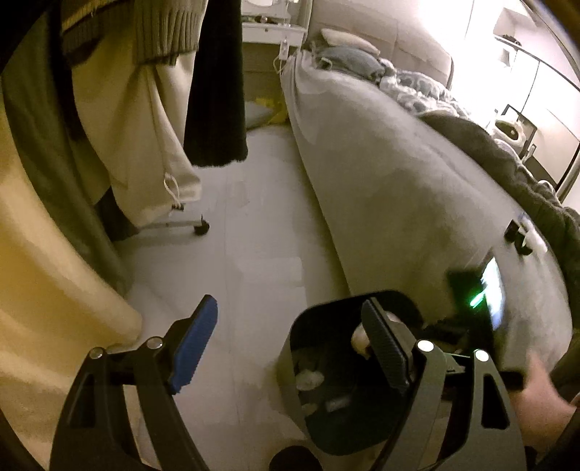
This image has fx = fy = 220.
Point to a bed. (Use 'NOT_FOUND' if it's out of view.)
x=381, y=188
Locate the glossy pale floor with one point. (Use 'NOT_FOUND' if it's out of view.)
x=253, y=225
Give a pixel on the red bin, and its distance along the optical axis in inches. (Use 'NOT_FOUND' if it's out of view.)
NOT_FOUND
